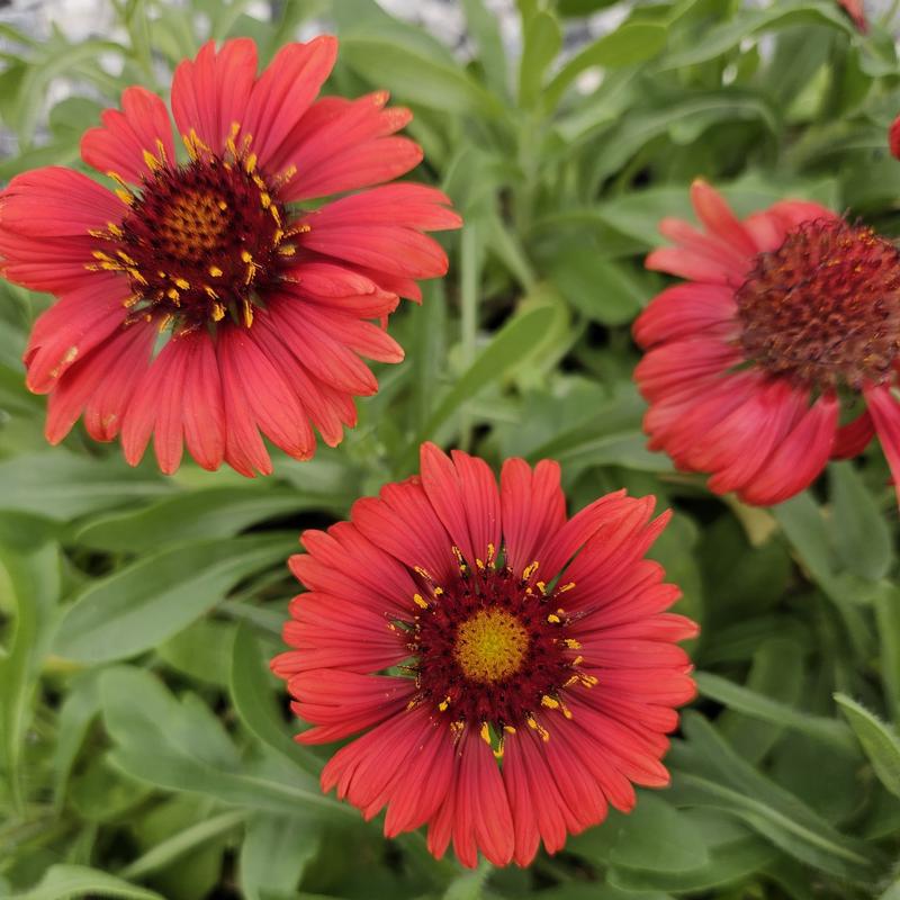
- camera to the surface at x=48, y=5 distance pls
- 34 cm
- i need the depth for the gaillardia flower located at x=488, y=657
- 22 cm
- From where the camera is, is the yellow flower center located at x=491, y=646 the more distant one compared to the green stem located at x=468, y=314?
- no
- Which one is farther, camera-wise: the green leaf located at x=195, y=516 or the surface at x=378, y=732?
- the green leaf located at x=195, y=516
- Tell me the distance from the viewpoint to the flower disc florets located at x=201, y=237.
- 22 cm
- How far away from the viewer does the surface at x=353, y=623 sit?
- 21 cm
- How long would a straight line from the green stem located at x=468, y=314 to the yellow flower center located at x=491, y=646 be?
- 9 cm
